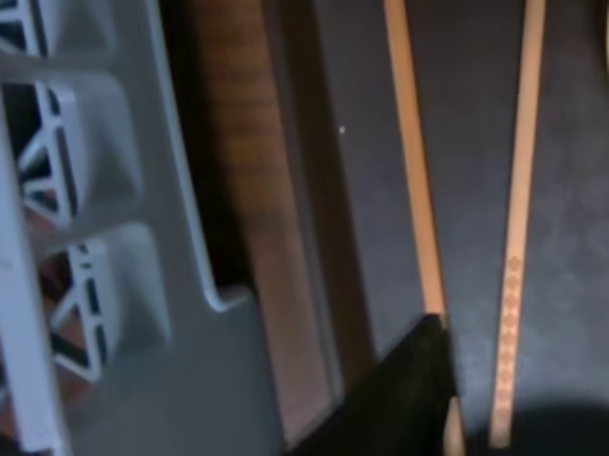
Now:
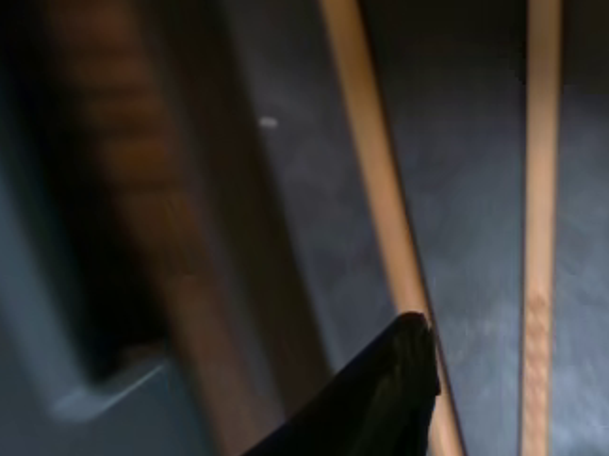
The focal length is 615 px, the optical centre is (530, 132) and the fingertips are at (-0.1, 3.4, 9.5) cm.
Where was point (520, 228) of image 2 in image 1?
[505, 208]
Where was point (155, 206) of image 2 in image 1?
[256, 186]
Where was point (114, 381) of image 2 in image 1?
[226, 294]
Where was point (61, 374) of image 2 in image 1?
[206, 279]
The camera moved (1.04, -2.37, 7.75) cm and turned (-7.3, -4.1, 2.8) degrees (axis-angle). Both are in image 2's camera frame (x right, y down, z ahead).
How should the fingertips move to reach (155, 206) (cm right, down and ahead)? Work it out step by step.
Match in image 1: (256, 186)
Lens distortion: small
Corrected for the turn = (256, 186) rotated by (7.3, 4.1, -2.8) degrees = (309, 119)
Parallax in x = 309 - 155 = 154 px
Pixels from centre = 309 - 530 = -221 px
Depth = (focal length * move right - pixels from centre * move ahead) / parallax = (615 * 1.04 - (-221) * 7.75) / 154 = (639.6 - (-1712.75)) / 154 = 2352.35 / 154 = 15.3 cm
Right of the camera = (x - centre x) * depth / focal length = (155 - 530) * 15.3 / 615 = -9.3 cm
Down from the camera = (y - centre y) * depth / focal length = (206 - 132) * 15.3 / 615 = 1.8 cm
From the fingertips = (right, down, depth) - fingertips = (-9.3, 1.8, 15.3) - (-0.1, 3.4, 9.5) = (-9.2, -1.6, 5.8) cm
Between the fingers? no
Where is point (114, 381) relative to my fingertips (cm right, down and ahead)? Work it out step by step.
Match in image 1: (226, 294)
Lens distortion: small
Corrected for the turn = (226, 294) rotated by (7.3, 4.1, -2.8) degrees = (292, 222)
Parallax in x = 292 - 114 = 178 px
Pixels from centre = 292 - 530 = -238 px
Depth = (focal length * move right - pixels from centre * move ahead) / parallax = (615 * 1.04 - (-238) * 7.75) / 178 = (639.6 - (-1844.5)) / 178 = 2484.1 / 178 = 14.0 cm
Right of the camera: about -9.7 cm
Down from the camera: about 5.7 cm
From the fingertips = (right, down, depth) - fingertips = (-9.7, 5.7, 14.0) - (-0.1, 3.4, 9.5) = (-9.6, 2.3, 4.5) cm
Between the fingers? no
